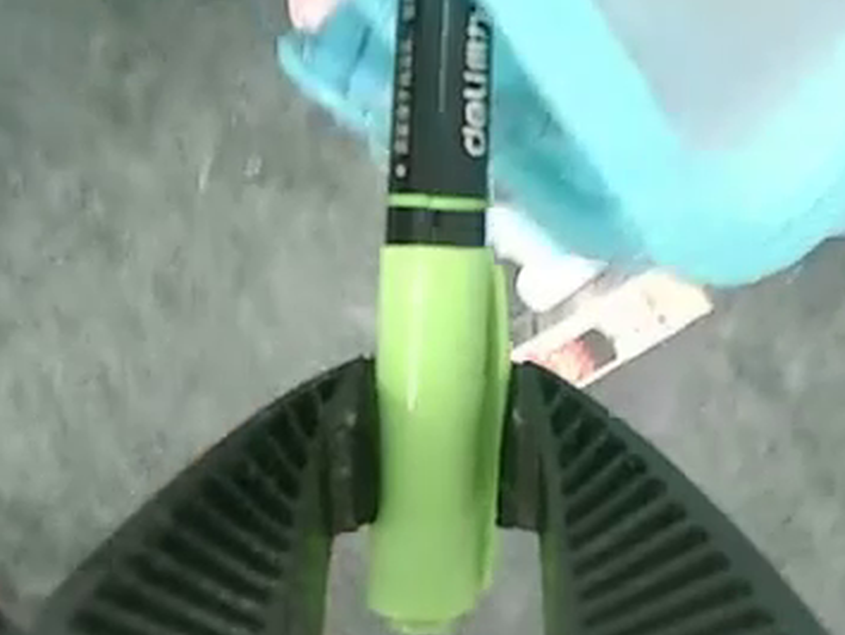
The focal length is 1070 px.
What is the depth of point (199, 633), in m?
0.087
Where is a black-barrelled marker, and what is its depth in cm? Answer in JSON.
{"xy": [435, 263], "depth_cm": 12.9}
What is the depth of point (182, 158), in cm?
23.5
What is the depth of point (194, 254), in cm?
24.2
